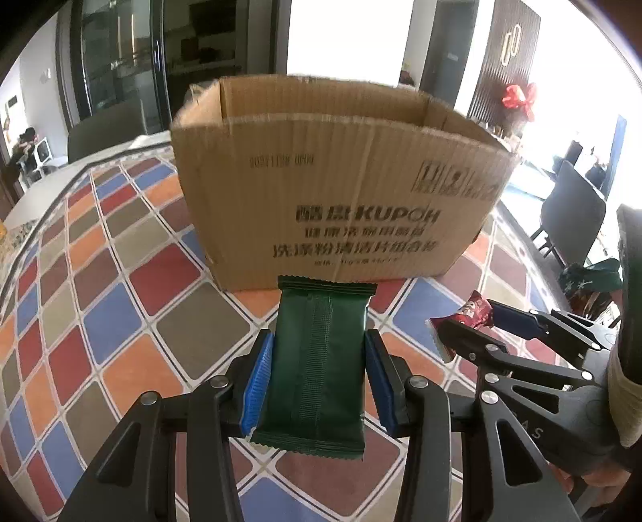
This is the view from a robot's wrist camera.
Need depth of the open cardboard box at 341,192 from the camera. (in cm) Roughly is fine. 14
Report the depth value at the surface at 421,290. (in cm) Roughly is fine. 23
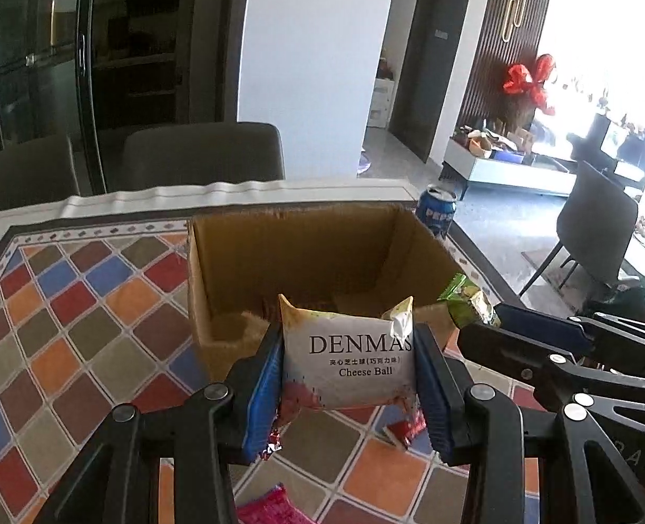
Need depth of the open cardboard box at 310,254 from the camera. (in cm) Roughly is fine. 36
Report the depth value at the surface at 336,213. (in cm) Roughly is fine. 33
